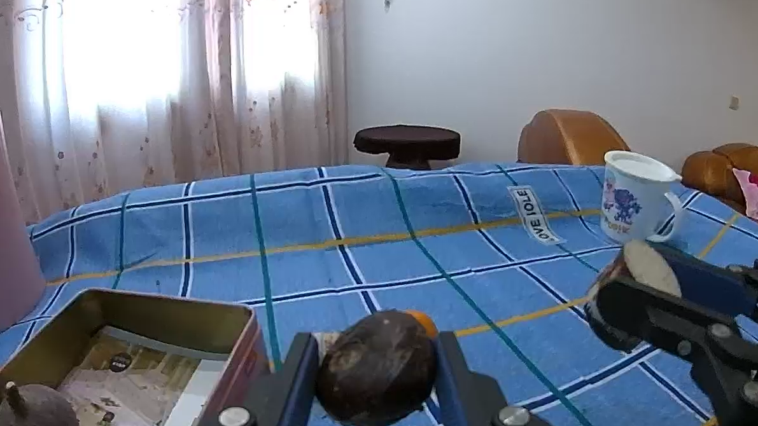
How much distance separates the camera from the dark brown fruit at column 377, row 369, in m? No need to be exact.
0.10
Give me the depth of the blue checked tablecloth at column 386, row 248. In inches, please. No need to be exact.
15
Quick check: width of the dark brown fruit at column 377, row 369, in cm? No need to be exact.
4
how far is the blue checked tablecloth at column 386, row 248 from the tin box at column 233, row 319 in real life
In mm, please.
194
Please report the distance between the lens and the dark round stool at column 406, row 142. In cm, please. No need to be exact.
202
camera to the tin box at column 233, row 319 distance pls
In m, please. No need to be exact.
0.22
